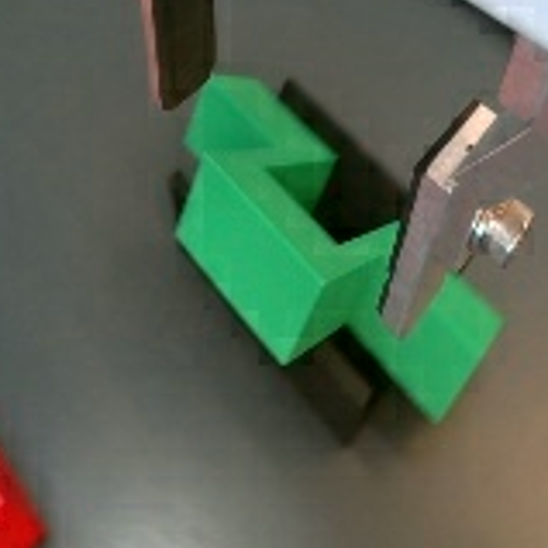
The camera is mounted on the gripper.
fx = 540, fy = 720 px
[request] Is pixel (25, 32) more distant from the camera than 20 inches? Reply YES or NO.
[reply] NO.
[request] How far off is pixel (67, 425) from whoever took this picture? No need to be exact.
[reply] Approx. 10 inches.
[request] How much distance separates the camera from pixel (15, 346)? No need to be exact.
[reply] Approx. 11 inches.
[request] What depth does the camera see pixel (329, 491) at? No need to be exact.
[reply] Approx. 10 inches.
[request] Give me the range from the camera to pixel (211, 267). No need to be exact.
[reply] Approx. 8 inches.
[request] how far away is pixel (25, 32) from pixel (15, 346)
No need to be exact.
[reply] Approx. 7 inches.
